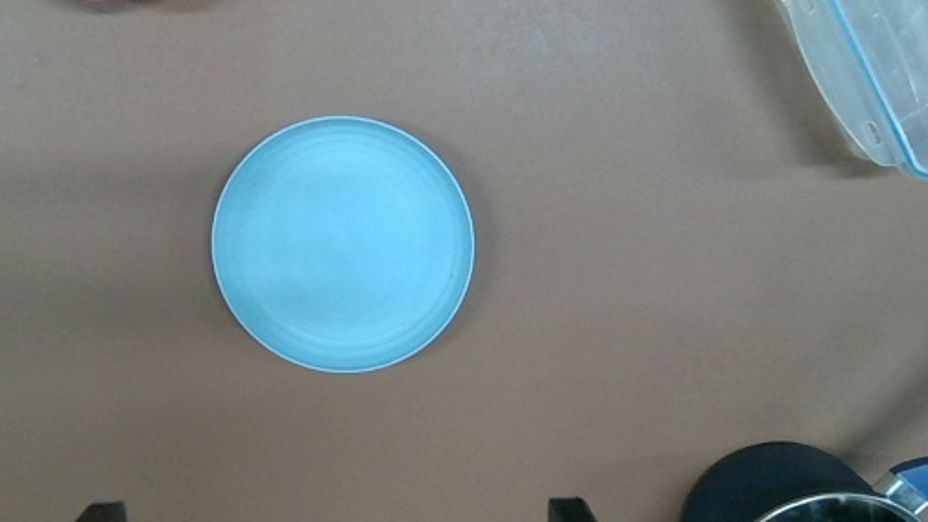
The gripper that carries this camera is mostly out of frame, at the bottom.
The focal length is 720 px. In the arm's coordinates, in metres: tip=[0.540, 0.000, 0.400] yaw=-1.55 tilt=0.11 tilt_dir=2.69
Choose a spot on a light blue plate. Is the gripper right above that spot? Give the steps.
Light blue plate: pixel (344, 244)
Where the gripper would land: (395, 214)
Offset right in the image ≈ -0.041 m
Offset up in the image ≈ -0.023 m
Image right, in the arm's axes = (cos(yaw), sin(yaw)) = (cos(-1.55), sin(-1.55)) = (0.021, -1.000)
Image up, in the arm's axes = (-sin(yaw), cos(yaw)) = (1.000, 0.021)
Move = offset right × image right + offset up × image up = -0.041 × (0.021, -1.000) + (-0.023) × (1.000, 0.021) = (-0.024, 0.041) m
New position = tip + move = (0.540, 0.000) + (-0.024, 0.041) = (0.516, 0.041) m
Length of the move = √((-0.024)² + 0.041²) = 0.048 m
Lined up (within 0.02 m)? 0.048 ≥ 0.02, so no
